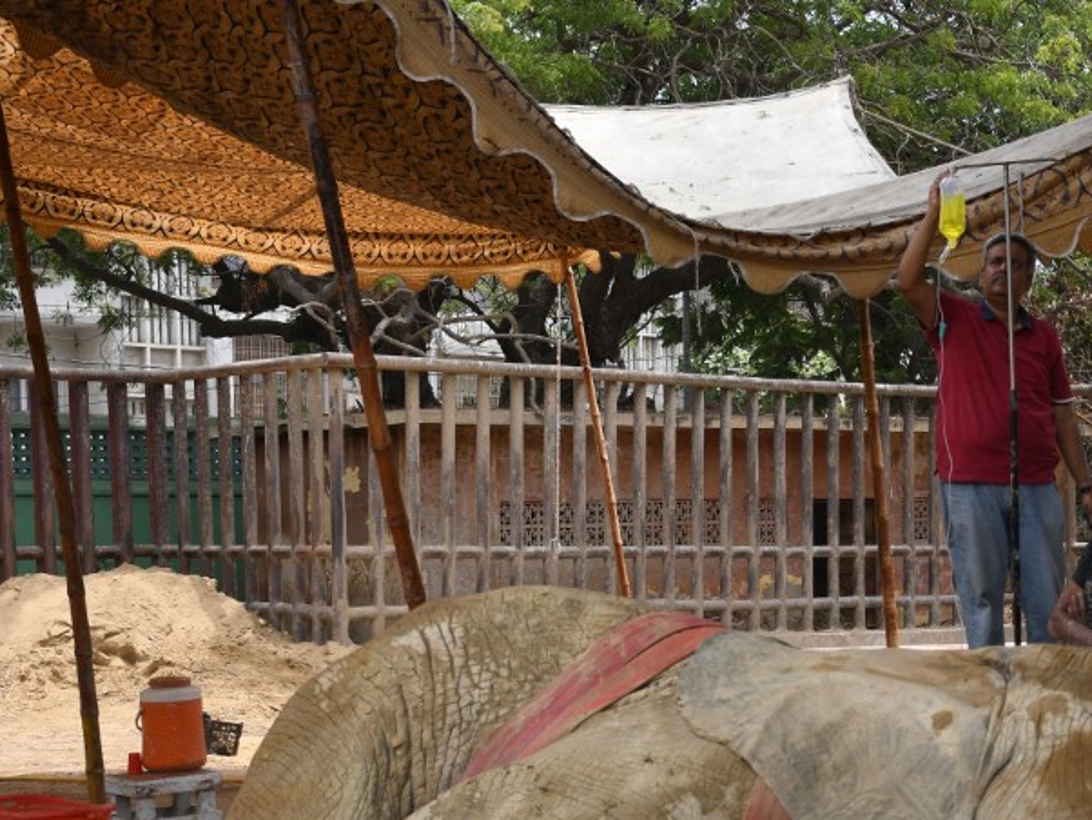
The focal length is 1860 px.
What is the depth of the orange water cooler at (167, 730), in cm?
735.5
